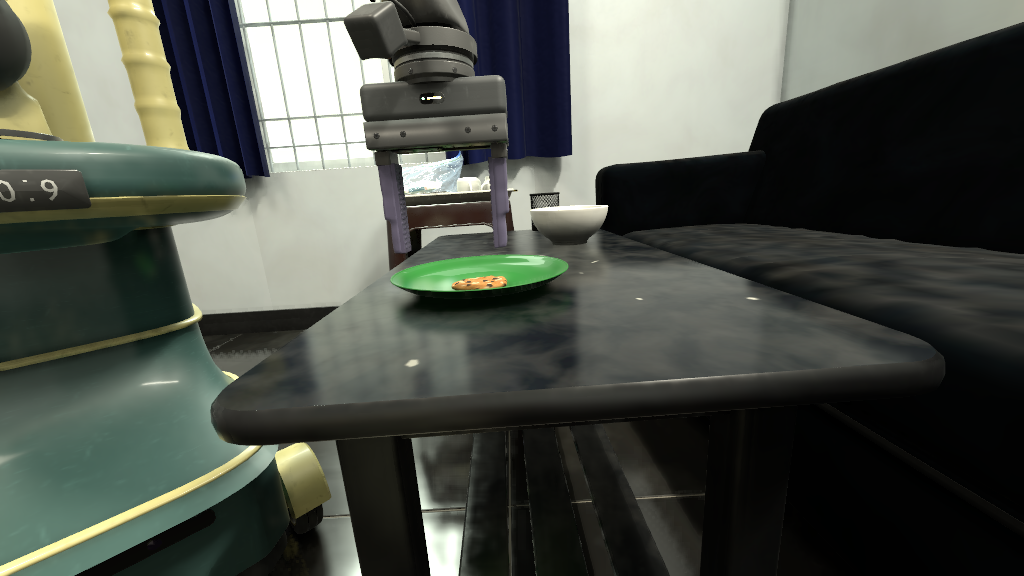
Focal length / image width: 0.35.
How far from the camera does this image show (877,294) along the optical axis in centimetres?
46.3

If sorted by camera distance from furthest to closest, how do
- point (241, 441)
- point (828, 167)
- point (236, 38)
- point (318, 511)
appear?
point (236, 38), point (828, 167), point (318, 511), point (241, 441)

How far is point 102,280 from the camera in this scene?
1.531ft

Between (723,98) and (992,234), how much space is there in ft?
3.676

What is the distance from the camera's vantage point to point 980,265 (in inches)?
20.14

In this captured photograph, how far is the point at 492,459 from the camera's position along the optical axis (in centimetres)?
60.1

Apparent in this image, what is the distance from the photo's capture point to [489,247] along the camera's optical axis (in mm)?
775

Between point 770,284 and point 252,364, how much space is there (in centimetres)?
157.9

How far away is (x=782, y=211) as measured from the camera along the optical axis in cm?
112.5

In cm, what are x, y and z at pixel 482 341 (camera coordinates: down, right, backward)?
(3.9, -2.1, -27.9)

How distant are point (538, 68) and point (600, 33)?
0.942 feet

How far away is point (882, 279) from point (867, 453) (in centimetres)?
22.3

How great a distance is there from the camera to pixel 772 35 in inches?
58.93

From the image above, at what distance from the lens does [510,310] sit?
0.349 meters

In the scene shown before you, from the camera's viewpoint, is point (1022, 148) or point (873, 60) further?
point (873, 60)

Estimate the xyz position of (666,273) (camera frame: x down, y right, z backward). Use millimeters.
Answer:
(-17, 181, -453)

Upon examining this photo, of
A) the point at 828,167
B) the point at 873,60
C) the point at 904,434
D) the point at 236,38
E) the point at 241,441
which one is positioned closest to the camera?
the point at 241,441

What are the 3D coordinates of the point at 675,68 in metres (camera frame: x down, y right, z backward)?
(-0.863, 0.643, -1.521)

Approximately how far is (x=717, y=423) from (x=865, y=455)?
28.5cm

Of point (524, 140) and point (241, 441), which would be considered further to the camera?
point (524, 140)

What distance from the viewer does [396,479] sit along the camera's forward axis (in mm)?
290

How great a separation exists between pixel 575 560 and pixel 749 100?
1775 mm

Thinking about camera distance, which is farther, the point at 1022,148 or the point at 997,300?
the point at 1022,148
